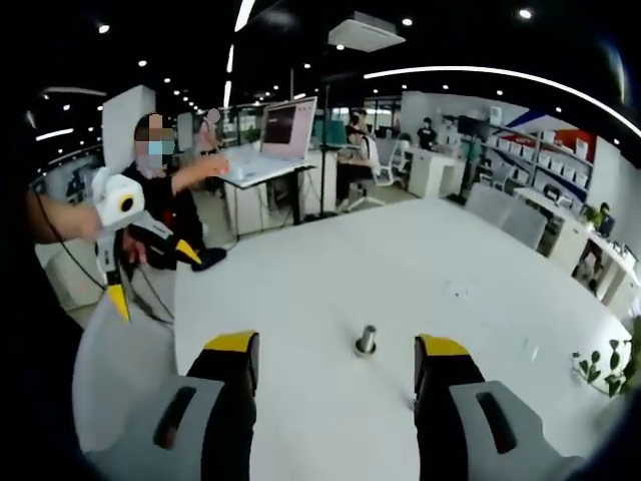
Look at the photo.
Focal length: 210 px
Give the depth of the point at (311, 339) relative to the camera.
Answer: 0.334 m
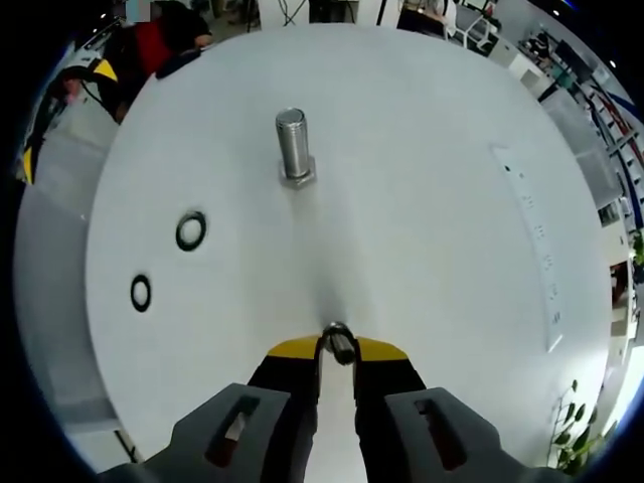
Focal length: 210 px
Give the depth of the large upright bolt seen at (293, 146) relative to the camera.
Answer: 0.125 m
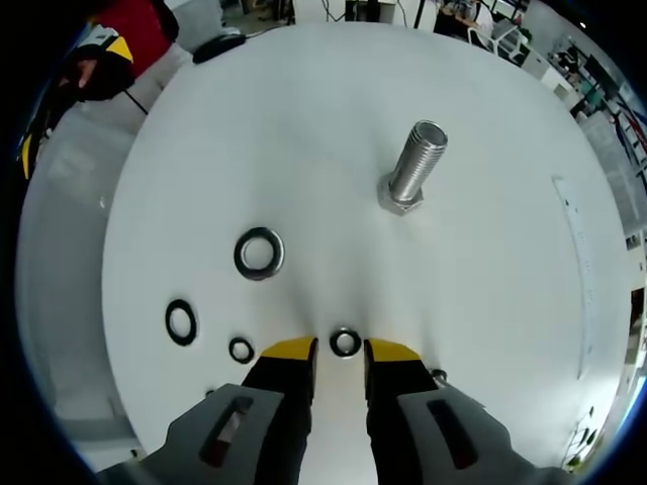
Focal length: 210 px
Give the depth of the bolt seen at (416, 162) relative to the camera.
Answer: 0.096 m
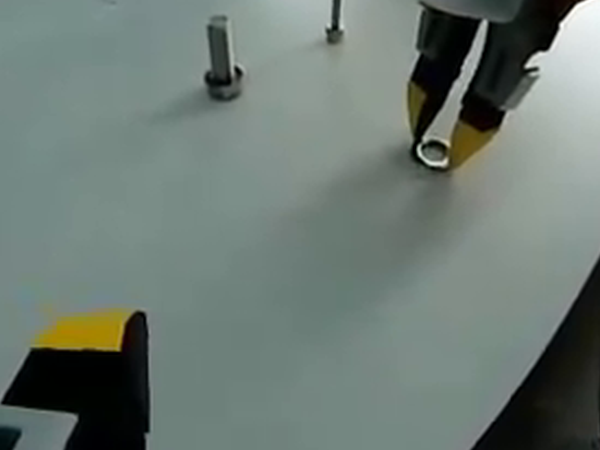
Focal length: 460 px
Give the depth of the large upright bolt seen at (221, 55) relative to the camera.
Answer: 0.342 m
